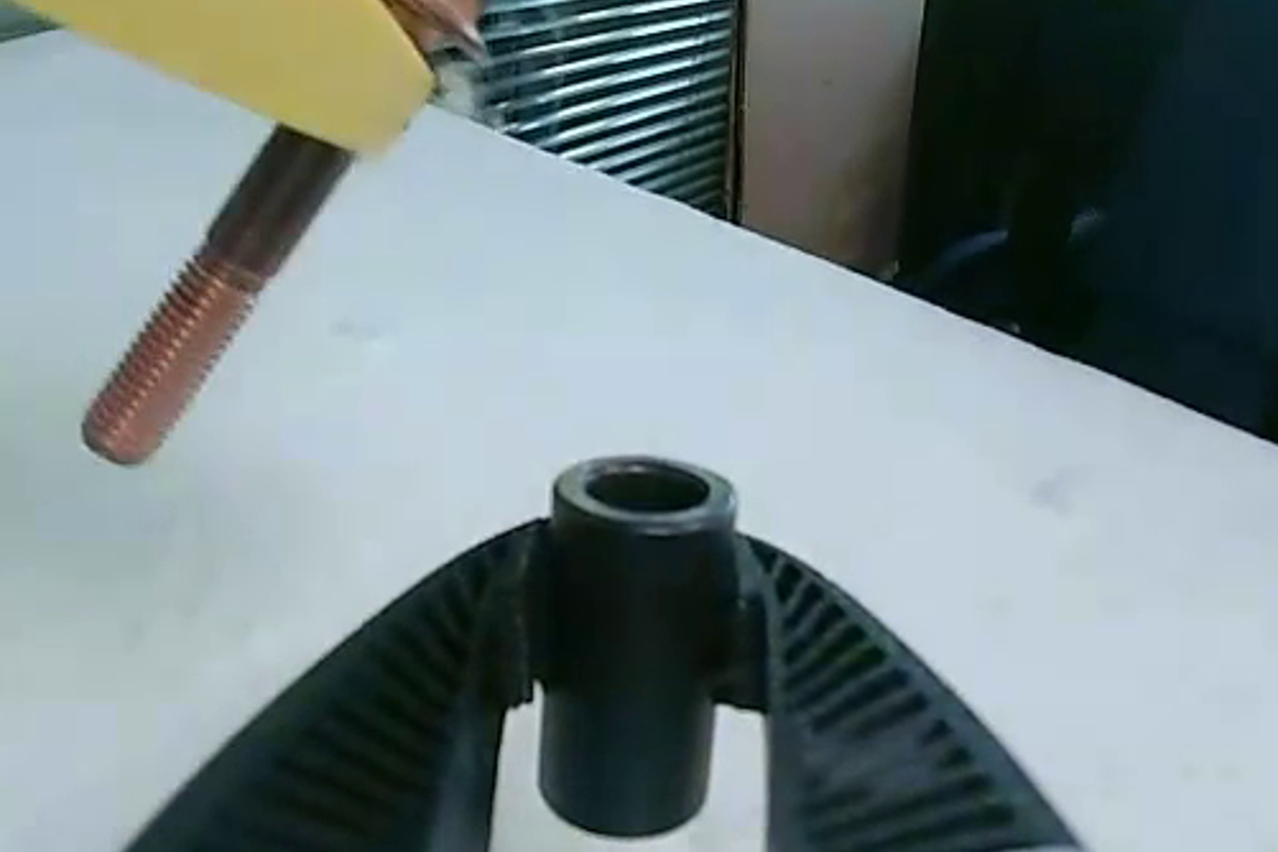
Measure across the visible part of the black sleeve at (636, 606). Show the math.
Actual span ≈ 4.3 cm
Edge pixels: (592, 830), (666, 459)
Span in pixels = √((666 − 592)² + (830 − 459)²) = 378 px
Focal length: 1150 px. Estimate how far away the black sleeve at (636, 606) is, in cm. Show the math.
Depth = focal length × actual span / span in pixels = 1150 × 4.3 / 378 = 13.1 cm
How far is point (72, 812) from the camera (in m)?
0.243
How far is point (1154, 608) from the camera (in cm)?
33.8
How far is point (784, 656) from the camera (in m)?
0.105
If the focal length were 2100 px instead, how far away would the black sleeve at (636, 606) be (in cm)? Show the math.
Depth = focal length × actual span / span in pixels = 2100 × 4.3 / 378 = 23.9 cm
